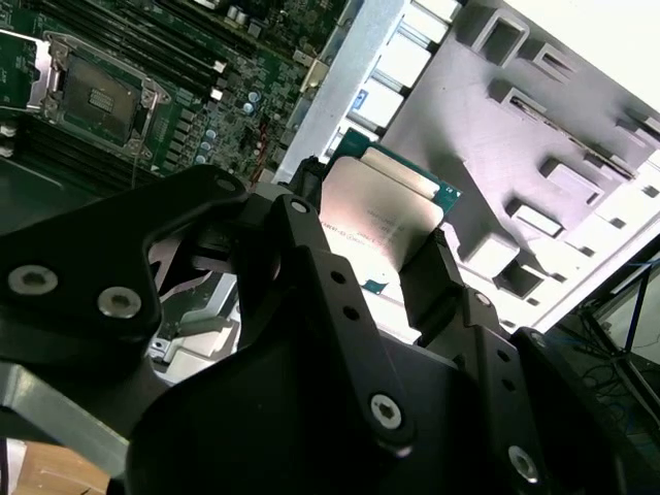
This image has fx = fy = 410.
Relative to the camera, the surface at x=428, y=180 sits at a depth of 15.1 centimetres.
The 3D distance between the cpu located at x=384, y=229 and the surface at x=393, y=387 comes to 8.6 centimetres.
Measured from the camera, the surface at x=505, y=182 sits behind the cpu located at x=384, y=229 by 23.3 centimetres.
Of the surface at x=458, y=172 and the surface at x=262, y=443, the camera is closer to the surface at x=262, y=443.
The distance from the camera to the surface at x=617, y=322 is 134.3 centimetres.
